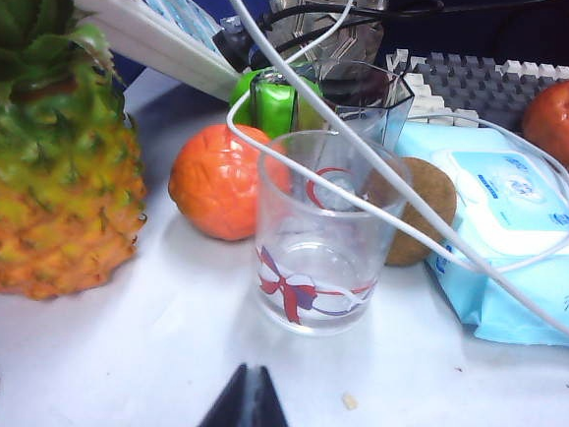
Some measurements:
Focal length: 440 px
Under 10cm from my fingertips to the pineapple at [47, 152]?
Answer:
No
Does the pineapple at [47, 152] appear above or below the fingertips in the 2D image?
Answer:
Above
